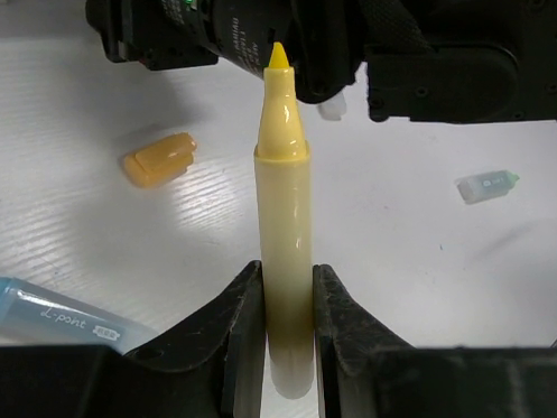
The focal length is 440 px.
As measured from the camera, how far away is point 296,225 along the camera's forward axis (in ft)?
0.36

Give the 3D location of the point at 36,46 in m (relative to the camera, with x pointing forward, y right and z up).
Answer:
(0.291, -0.153, 0.103)

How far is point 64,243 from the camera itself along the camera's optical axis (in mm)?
250

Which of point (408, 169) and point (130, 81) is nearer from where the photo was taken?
point (130, 81)

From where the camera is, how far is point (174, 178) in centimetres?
29.6

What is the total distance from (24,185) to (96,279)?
0.218ft

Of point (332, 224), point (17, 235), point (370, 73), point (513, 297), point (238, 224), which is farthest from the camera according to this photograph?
point (513, 297)

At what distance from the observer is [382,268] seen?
34.9cm

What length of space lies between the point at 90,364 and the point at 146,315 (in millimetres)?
232

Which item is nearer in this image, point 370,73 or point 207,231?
point 370,73

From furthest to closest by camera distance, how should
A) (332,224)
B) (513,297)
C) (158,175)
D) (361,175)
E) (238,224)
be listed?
(513,297) > (361,175) > (332,224) > (238,224) > (158,175)

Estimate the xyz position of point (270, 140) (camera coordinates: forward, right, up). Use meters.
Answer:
(0.104, -0.002, 0.016)

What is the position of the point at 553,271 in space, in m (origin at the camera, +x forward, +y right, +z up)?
(0.461, 0.304, -0.069)

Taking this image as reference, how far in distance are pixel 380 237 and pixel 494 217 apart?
168 millimetres

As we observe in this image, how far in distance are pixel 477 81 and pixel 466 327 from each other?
10.91 inches

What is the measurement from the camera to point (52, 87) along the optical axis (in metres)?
0.28

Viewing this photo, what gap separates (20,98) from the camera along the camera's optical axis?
272 mm

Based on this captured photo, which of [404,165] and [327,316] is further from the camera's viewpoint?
[404,165]

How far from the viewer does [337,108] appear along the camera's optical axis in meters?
0.38

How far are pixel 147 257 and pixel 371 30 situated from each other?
18.3 centimetres

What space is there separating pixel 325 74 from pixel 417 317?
233mm

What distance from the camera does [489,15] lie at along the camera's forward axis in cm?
14.3

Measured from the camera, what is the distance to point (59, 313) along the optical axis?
22.5 cm
